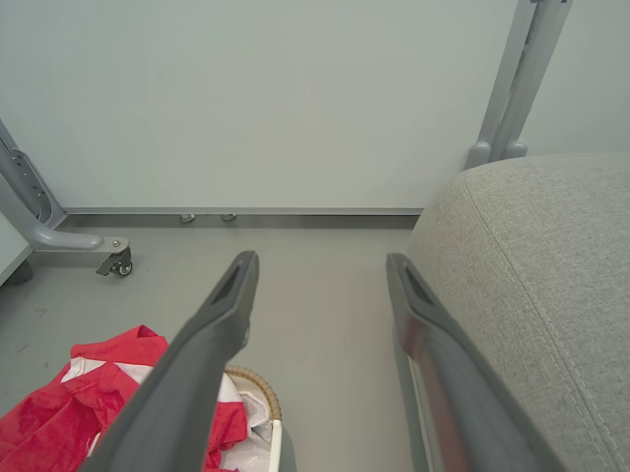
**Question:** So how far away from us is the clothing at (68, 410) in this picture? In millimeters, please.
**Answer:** Around 343 millimeters.

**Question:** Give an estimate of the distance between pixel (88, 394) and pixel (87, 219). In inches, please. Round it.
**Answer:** Best guess: 26 inches.

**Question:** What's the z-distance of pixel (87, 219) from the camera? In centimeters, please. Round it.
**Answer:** Approximately 86 centimeters.

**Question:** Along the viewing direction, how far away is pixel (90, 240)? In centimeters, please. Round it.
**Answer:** Around 66 centimeters.

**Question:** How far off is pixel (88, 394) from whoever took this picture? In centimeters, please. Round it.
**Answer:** Looks like 34 centimeters.

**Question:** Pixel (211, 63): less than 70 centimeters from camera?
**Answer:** yes

